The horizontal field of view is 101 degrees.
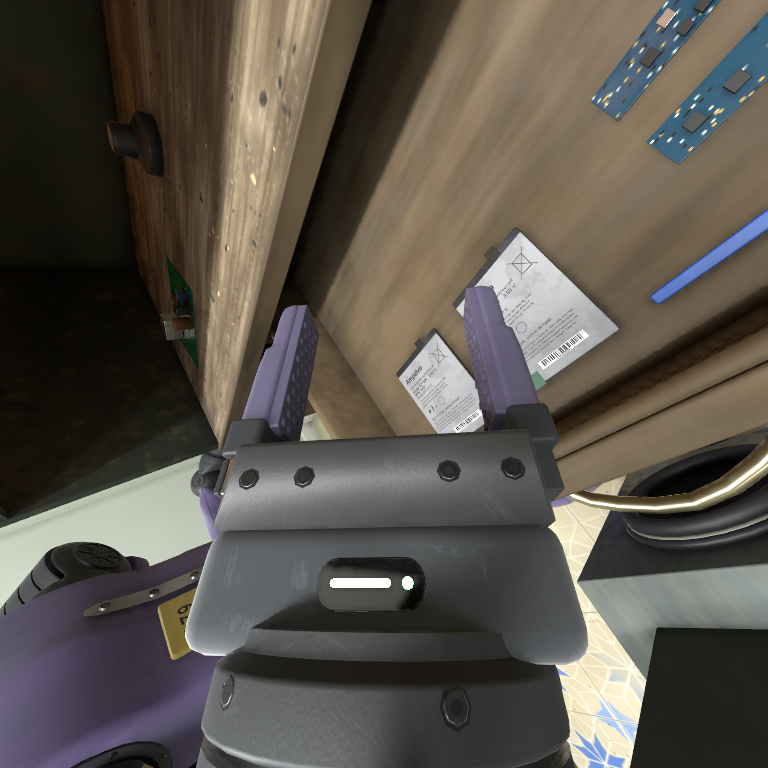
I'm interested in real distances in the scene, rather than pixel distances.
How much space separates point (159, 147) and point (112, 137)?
4.1cm

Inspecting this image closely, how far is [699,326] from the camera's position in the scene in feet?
0.48

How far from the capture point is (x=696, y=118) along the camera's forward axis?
0.13 metres

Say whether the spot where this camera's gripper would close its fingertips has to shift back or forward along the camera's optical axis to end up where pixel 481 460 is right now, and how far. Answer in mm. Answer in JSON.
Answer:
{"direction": "back", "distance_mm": 61}

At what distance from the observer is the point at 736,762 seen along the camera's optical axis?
284 mm

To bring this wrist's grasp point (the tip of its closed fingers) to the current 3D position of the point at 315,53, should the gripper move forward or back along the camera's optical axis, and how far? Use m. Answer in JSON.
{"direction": "forward", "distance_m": 0.025}

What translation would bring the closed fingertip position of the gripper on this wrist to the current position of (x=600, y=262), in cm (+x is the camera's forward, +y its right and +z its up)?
(4.0, 11.4, 3.6)

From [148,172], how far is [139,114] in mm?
52

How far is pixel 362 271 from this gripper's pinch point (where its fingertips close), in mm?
190

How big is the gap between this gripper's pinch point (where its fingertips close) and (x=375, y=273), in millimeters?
176

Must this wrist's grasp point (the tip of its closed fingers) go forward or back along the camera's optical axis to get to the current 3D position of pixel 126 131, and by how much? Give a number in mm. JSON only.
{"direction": "forward", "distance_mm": 202}

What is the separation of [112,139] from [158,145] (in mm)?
42

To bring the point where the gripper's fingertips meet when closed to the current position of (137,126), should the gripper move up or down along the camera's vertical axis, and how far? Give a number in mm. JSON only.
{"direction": "up", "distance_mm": 244}

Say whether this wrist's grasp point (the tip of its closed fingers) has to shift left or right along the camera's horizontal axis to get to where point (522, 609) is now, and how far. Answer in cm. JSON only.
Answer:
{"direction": "right", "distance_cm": 2.1}

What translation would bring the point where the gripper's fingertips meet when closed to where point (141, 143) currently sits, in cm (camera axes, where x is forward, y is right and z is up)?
(20.8, -26.1, 22.9)

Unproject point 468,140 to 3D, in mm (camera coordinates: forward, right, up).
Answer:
(199, 54, 155)

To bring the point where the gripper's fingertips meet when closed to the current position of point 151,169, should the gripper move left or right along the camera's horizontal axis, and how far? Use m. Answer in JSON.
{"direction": "left", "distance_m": 0.263}

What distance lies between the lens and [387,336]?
29.7 centimetres

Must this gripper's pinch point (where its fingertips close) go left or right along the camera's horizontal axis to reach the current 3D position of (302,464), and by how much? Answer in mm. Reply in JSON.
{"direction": "left", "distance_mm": 20}

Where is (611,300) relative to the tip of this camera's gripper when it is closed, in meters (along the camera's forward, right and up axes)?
(0.041, 0.121, 0.016)
